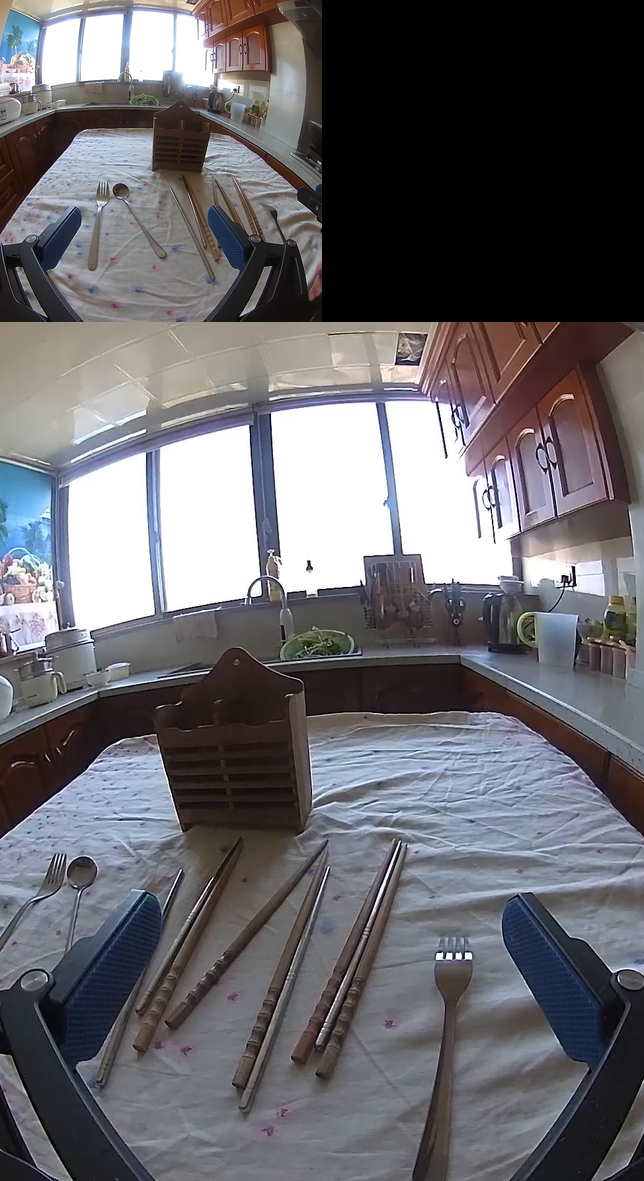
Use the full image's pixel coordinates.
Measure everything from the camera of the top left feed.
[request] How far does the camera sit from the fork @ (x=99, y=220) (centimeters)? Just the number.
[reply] 22.9
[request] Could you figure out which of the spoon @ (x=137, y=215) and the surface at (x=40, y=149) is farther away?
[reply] surface at (x=40, y=149)
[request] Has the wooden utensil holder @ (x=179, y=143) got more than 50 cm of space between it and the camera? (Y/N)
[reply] N
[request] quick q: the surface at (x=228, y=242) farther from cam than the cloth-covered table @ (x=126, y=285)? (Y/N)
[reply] N
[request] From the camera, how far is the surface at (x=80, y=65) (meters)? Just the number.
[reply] 1.598
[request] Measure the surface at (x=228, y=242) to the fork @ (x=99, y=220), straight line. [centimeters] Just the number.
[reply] 21.7
